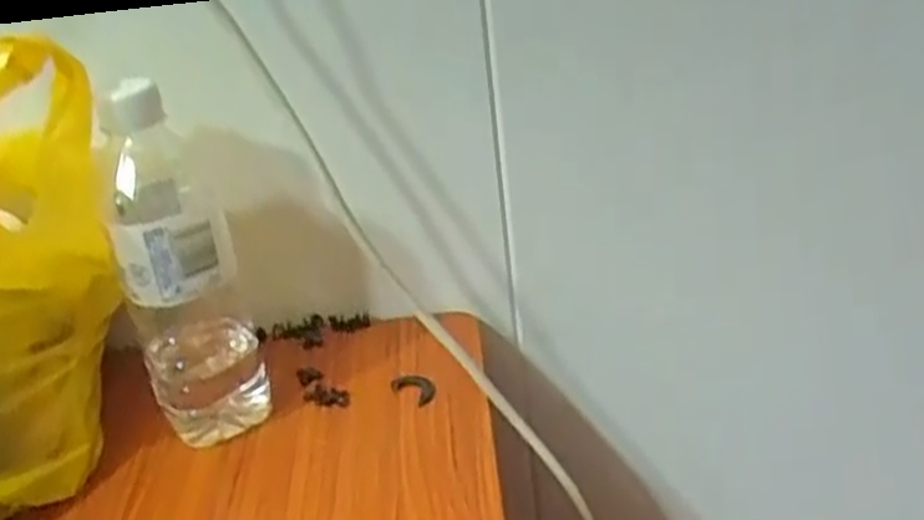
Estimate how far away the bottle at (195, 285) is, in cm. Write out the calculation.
Edge pixels: (127, 77), (228, 440)
Actual size ≈ 21.2 cm
Size in pixels = √((228 - 127)² + (440 - 77)²) = 377 px
Focal length ≈ 920 px
Depth = focal length · actual size / size in pixels = 920 · 21.2 / 377 = 51.7 cm
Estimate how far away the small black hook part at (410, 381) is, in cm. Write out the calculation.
Edge pixels: (394, 378), (431, 401)
Actual size ≈ 2.7 cm
Size in pixels = √((431 - 394)² + (401 - 378)²) = 44 px
Depth = focal length · actual size / size in pixels = 920 · 2.7 / 44 = 56.5 cm
